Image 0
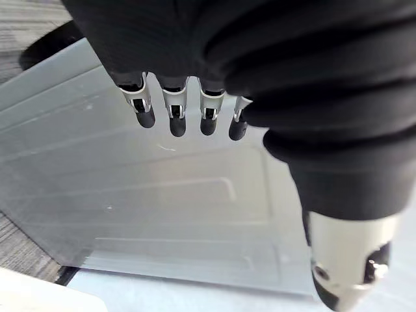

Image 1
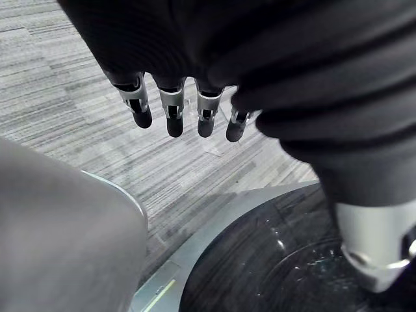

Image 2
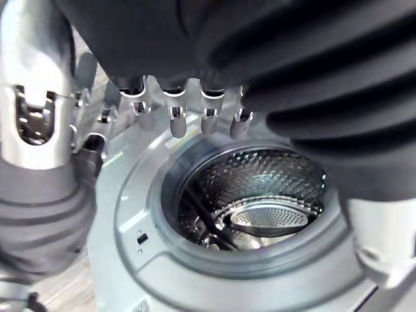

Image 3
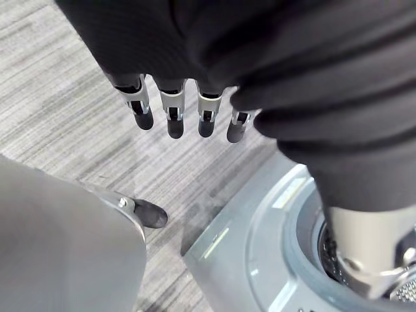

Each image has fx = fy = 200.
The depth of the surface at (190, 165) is 0.566 metres.
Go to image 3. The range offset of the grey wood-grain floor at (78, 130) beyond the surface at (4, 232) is 0.421 metres.
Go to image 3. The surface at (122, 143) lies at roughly 0.520 metres from the camera.
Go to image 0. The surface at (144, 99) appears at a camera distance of 0.125 metres.
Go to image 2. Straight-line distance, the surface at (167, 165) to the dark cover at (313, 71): 0.461 metres.
